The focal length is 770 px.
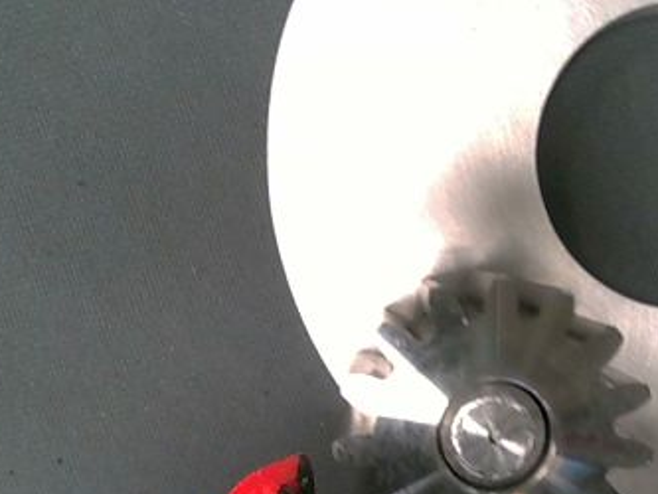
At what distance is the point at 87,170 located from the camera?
0.439ft

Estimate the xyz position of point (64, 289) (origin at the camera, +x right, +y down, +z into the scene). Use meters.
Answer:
(-0.044, 0.007, 0.134)

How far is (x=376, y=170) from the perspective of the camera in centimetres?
12.6

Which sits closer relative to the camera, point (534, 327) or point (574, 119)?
point (534, 327)

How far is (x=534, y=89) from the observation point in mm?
125

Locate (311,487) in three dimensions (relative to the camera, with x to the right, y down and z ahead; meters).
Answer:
(-0.002, 0.029, 0.093)

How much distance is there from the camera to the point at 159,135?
5.23 inches

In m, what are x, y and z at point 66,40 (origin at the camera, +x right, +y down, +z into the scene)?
(-0.042, -0.033, 0.134)

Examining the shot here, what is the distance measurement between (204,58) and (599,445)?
0.088 m

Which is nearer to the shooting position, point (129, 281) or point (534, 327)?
point (534, 327)

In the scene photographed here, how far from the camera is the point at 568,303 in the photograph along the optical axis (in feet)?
0.315

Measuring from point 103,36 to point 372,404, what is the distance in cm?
7.9

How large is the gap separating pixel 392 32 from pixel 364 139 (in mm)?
18

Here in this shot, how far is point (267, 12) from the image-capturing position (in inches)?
5.17

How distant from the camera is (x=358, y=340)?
4.98 inches

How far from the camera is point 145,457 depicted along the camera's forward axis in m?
0.133

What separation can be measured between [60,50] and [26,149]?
0.017m

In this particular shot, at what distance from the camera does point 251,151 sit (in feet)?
0.431

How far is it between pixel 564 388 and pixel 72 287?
0.084 meters

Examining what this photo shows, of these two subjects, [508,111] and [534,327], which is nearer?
[534,327]

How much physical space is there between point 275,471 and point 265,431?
0.130 ft
